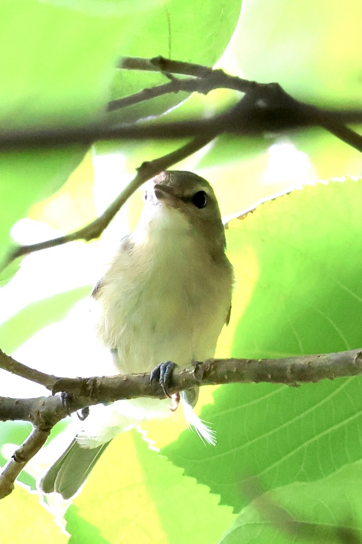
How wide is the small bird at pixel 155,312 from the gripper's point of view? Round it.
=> The small bird at pixel 155,312: about 4 cm.
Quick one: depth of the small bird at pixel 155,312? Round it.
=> About 26 cm.
